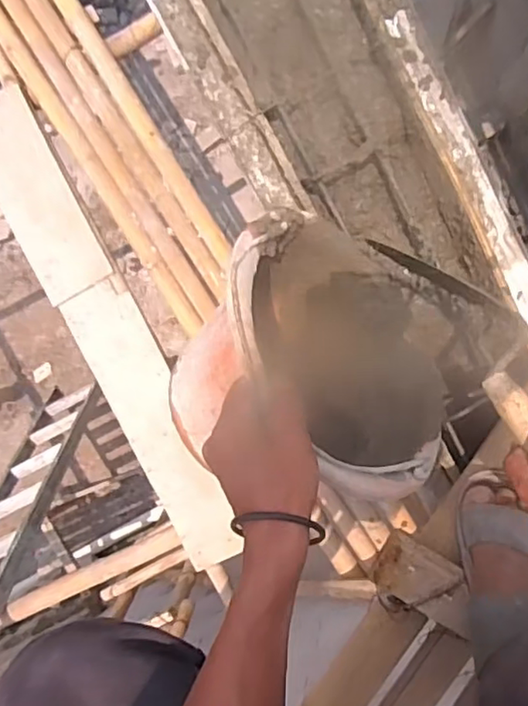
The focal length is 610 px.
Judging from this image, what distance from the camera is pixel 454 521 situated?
0.56m

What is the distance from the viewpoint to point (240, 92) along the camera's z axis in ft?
2.13

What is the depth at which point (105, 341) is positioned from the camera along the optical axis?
7.631ft

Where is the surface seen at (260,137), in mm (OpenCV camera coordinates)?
(3, -210, 653)

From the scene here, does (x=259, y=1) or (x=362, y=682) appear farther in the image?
(x=259, y=1)

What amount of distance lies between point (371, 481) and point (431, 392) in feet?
0.51

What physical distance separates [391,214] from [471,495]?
311 millimetres

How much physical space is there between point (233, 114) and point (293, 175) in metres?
0.09

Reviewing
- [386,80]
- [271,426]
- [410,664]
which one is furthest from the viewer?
[386,80]

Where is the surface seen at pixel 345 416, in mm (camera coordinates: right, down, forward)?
(86, 68, 607)

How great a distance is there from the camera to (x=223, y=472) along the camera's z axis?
398 millimetres

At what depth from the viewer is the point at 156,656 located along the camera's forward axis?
1.299 feet

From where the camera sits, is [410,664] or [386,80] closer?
[410,664]

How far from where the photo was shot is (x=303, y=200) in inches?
25.22

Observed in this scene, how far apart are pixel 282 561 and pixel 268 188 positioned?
414 millimetres

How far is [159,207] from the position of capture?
2.19 metres

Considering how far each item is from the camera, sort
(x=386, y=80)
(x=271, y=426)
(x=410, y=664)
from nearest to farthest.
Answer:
(x=271, y=426) → (x=410, y=664) → (x=386, y=80)

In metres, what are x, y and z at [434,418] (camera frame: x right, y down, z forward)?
(0.169, 0.067, 0.575)

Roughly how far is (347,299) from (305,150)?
0.567 feet

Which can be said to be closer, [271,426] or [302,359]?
[271,426]

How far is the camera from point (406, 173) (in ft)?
2.24

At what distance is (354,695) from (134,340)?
1869 millimetres

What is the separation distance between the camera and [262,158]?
65.7cm
